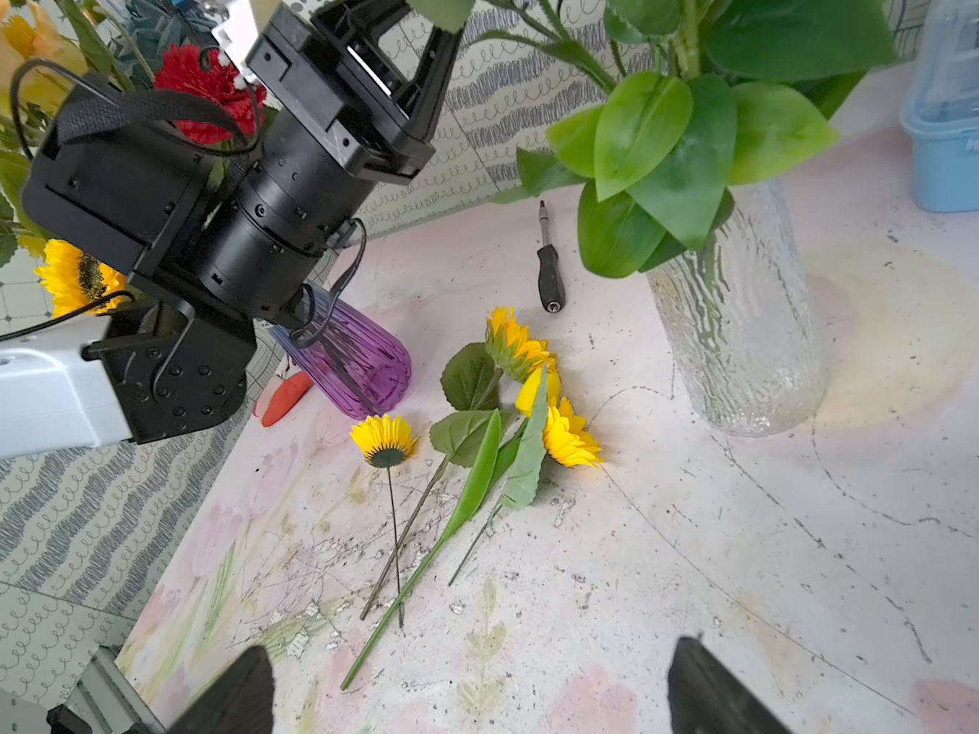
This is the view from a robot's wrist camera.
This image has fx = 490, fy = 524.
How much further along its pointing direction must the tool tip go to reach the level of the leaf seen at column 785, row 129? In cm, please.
13.3 cm

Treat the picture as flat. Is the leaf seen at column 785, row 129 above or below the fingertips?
above

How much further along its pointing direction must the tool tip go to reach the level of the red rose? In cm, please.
31.1 cm

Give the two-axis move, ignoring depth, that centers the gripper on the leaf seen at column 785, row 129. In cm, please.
right 11.4 cm, up 8.9 cm

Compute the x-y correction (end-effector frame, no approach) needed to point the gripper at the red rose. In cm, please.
left 16.8 cm, up 11.5 cm

